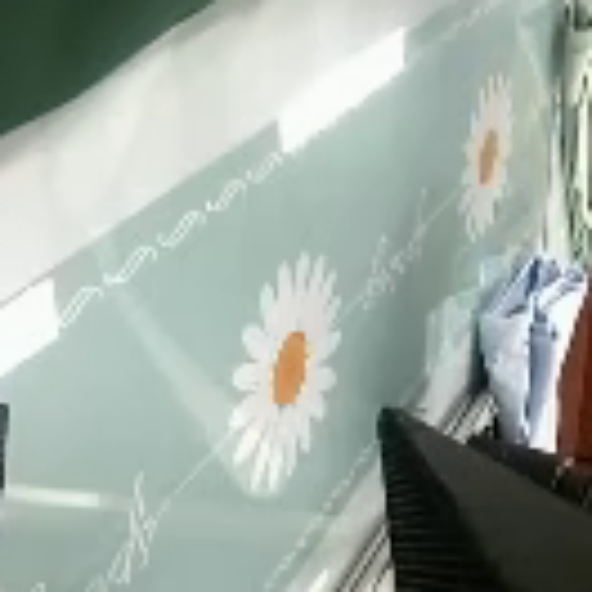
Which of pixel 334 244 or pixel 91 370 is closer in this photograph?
pixel 91 370

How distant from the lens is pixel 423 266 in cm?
69.7

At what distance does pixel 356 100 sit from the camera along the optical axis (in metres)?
0.550

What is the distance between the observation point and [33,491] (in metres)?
0.364

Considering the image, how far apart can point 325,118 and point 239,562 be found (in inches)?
8.60

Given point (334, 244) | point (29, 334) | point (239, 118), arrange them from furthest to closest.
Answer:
1. point (334, 244)
2. point (239, 118)
3. point (29, 334)

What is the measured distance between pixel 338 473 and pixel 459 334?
209 millimetres

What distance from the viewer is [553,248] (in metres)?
1.027

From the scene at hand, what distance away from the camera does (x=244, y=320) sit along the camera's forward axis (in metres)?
0.483

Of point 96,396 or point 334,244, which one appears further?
point 334,244

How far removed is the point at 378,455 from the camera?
0.678 m

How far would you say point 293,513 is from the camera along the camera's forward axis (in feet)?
1.885

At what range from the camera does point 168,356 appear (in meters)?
0.429

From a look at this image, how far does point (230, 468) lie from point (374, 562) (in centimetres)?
23.3

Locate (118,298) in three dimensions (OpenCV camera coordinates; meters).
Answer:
(-0.064, 0.001, 0.389)

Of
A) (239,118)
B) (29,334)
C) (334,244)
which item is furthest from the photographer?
(334,244)

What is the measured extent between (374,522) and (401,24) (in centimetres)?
31.0

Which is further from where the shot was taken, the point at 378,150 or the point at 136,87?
the point at 378,150

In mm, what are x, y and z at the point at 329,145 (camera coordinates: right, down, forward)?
(16, -74, 530)

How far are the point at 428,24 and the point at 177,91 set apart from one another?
0.267 meters

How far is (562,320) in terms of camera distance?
0.922 m

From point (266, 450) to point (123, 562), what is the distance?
0.394 feet

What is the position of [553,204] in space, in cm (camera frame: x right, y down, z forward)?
(23.2, -8.3, 99.5)
